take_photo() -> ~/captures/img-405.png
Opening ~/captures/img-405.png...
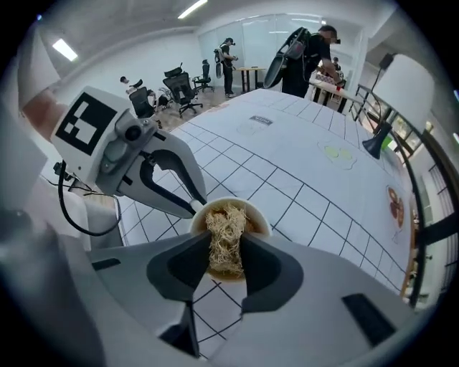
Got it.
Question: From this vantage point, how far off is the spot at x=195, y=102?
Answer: Approximately 280.8 centimetres

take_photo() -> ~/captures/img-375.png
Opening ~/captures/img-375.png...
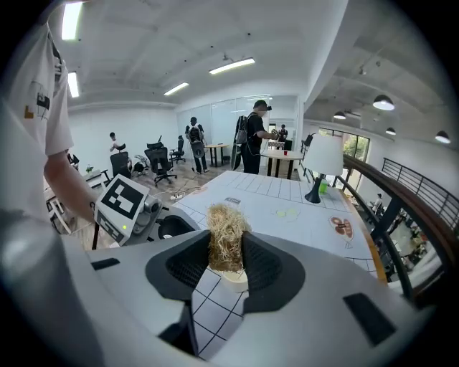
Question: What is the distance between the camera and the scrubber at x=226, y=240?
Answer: Approximately 9.1 centimetres

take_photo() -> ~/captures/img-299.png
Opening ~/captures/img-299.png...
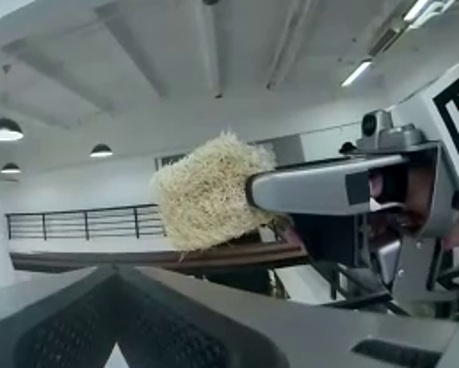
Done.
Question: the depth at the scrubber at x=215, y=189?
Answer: Approximately 19.6 centimetres

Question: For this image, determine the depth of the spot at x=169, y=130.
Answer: Approximately 640.8 centimetres

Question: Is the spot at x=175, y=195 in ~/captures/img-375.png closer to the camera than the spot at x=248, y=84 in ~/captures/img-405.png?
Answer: Yes

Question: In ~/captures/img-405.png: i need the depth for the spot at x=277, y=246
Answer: Approximately 6.3 centimetres

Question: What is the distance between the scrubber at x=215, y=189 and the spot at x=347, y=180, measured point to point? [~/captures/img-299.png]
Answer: Approximately 8.5 centimetres

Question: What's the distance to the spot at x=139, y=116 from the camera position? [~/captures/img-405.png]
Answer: Approximately 178.7 centimetres

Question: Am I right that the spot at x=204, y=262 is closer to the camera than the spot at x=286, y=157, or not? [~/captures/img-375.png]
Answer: Yes

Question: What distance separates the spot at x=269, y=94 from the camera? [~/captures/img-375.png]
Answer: Approximately 270.3 centimetres

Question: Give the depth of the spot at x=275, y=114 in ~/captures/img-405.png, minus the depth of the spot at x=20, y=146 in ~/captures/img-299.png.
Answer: -534.3 centimetres

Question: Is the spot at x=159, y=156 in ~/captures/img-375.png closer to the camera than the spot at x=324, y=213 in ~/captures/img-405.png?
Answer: No

